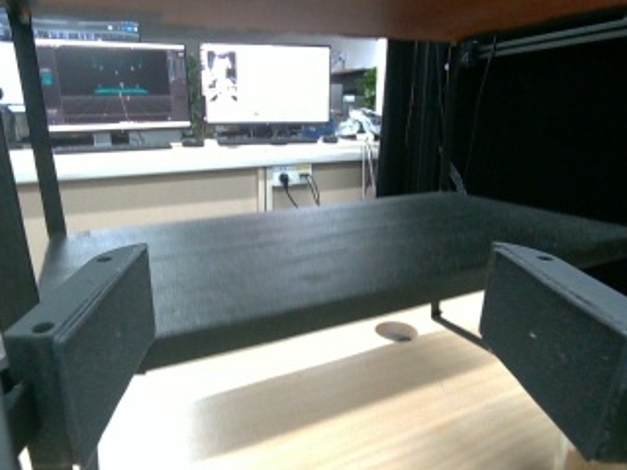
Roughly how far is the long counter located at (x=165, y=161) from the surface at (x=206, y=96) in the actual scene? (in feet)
approx. 1.5 feet

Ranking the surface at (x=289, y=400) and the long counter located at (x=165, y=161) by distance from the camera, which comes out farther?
the long counter located at (x=165, y=161)

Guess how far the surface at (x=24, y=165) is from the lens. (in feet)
approx. 3.7 feet

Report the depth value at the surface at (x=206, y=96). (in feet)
approx. 5.4 feet

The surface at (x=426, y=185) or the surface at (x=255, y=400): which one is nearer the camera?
the surface at (x=255, y=400)

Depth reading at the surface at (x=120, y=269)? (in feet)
approx. 0.3 feet

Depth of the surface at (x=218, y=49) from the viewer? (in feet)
approx. 5.3 feet

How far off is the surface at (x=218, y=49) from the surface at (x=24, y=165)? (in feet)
approx. 2.8 feet

